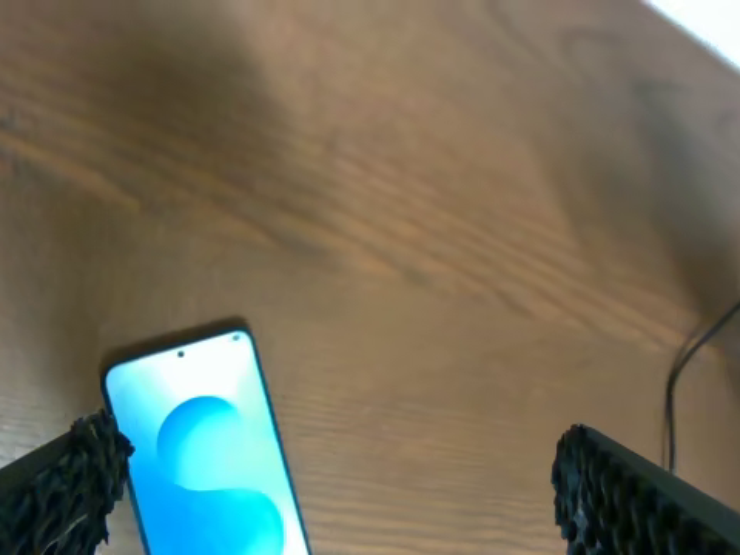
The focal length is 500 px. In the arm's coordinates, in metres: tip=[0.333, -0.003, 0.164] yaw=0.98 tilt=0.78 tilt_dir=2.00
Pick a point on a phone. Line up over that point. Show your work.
Phone: pixel (187, 398)
Going straight down, the gripper lands at: (177, 401)
Gap right in the image ~ 0.004 m
Gap up in the image ~ 0.001 m
Image right, in the arm's axes = (cos(yaw), sin(yaw)) = (cos(0.98), sin(0.98)) = (0.557, 0.830)
Image up, in the arm's axes = (-sin(yaw), cos(yaw)) = (-0.830, 0.557)
Move = gap right * image right + gap up * image up = 0.004 * (0.557, 0.830) + 0.001 * (-0.830, 0.557) = (0.001, 0.004) m
Target = tip + move = (0.333, -0.003) + (0.001, 0.004) = (0.334, 0.001) m
Distance to move = sqrt(0.001**2 + 0.004**2) = 0.004 m
Lined up before the move (within 0.02 m)? 0.004 < 0.02, so yes
